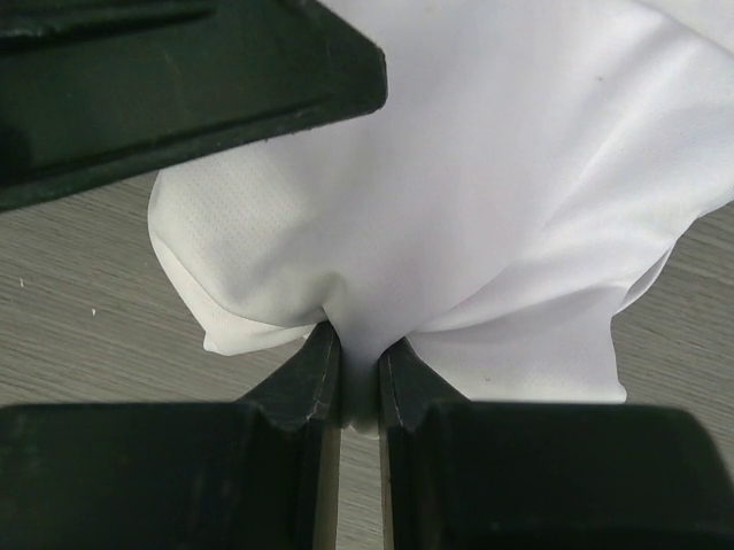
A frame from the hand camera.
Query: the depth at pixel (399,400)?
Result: 0.08 m
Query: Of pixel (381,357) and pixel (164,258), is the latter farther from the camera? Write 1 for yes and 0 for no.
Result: 1
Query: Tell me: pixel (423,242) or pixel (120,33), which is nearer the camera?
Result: pixel (120,33)
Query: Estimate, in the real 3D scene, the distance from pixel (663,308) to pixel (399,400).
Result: 0.18 m
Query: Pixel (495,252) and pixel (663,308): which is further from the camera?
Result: pixel (663,308)
